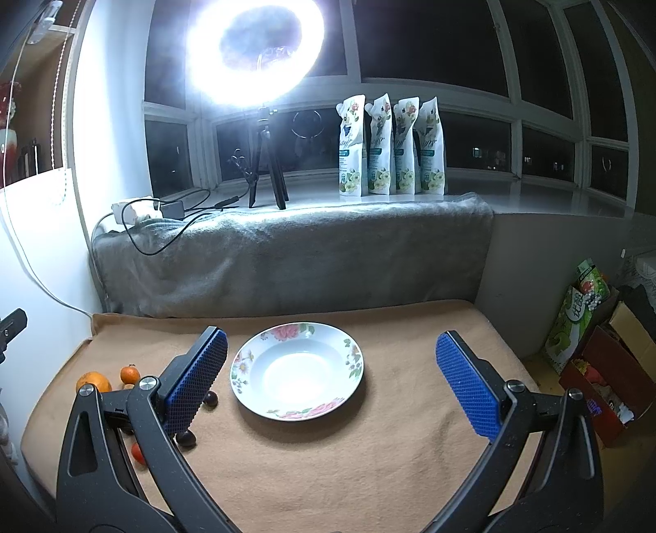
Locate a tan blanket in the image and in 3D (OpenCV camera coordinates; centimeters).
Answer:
(328, 472), at (-0.1, 22.1, 19.4)

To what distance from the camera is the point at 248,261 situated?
387 millimetres

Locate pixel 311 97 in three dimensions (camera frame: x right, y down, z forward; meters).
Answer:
(-0.077, -0.692, 0.924)

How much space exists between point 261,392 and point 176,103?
1.166 meters

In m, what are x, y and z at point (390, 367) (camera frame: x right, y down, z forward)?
(0.087, 0.153, 0.330)

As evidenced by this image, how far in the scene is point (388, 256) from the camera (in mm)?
402

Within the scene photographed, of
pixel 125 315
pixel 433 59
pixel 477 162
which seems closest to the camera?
pixel 125 315

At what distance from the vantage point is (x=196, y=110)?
0.897 m

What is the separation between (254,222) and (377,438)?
349mm

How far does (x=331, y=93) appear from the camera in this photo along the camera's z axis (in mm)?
916

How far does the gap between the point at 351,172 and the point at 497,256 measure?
1.138 feet

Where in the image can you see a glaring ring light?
(254, 45)

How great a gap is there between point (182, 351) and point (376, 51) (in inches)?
50.78

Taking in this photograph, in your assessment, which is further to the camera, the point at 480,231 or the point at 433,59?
the point at 433,59

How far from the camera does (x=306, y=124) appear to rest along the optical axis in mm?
1021

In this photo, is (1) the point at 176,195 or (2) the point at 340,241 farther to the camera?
(1) the point at 176,195

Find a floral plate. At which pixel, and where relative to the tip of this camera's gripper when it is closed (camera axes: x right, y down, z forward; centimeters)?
(353, 361), offset (3.1, 10.1, 19.2)

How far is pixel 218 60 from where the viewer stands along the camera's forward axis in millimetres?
365

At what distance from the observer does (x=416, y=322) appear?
0.406m

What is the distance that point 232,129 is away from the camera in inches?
40.27

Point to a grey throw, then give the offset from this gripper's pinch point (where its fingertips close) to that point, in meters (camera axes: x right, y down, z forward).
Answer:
[287,263], offset (-0.067, -0.031, 0.268)
